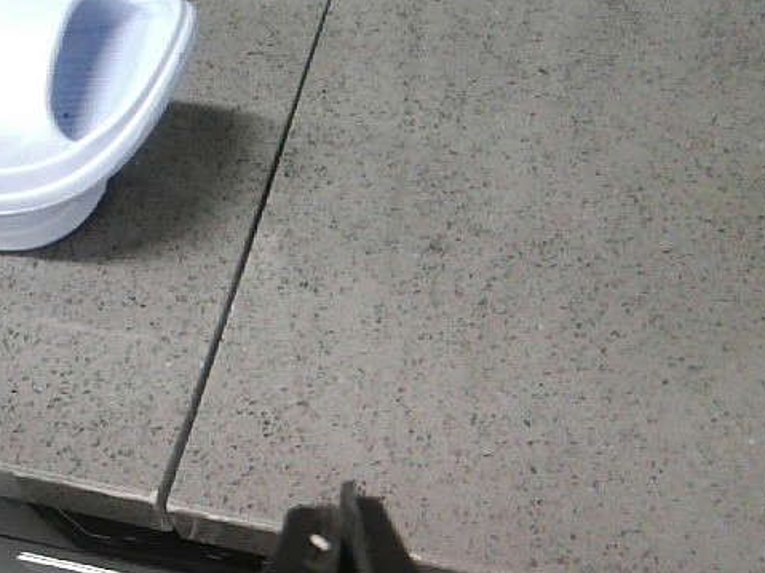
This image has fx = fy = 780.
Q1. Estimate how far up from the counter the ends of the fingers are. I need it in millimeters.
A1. 172

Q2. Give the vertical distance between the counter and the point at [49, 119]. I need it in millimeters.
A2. 78

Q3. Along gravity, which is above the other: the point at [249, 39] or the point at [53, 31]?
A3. point at [53, 31]

